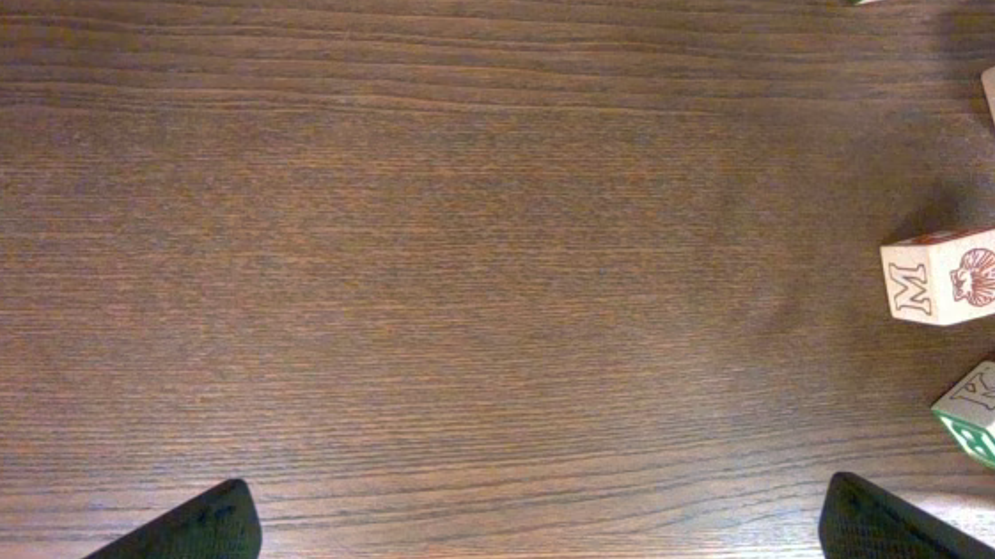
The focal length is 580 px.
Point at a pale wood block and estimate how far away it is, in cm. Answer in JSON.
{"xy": [946, 268], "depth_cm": 20.6}
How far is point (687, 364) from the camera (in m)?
0.233
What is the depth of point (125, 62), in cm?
21.1
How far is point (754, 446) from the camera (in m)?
0.238
